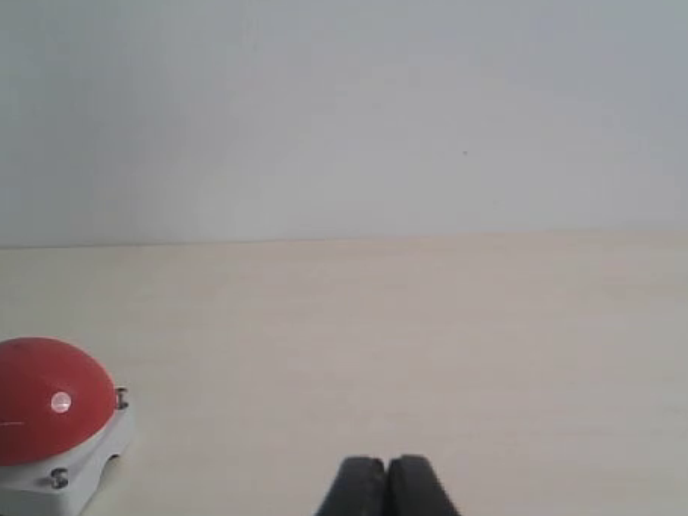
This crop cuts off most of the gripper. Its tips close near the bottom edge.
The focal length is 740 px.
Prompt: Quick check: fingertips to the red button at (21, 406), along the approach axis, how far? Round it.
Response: Approx. 24 centimeters.

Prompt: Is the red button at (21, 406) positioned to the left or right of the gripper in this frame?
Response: My answer: left.

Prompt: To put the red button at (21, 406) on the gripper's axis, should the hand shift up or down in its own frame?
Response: Go down.

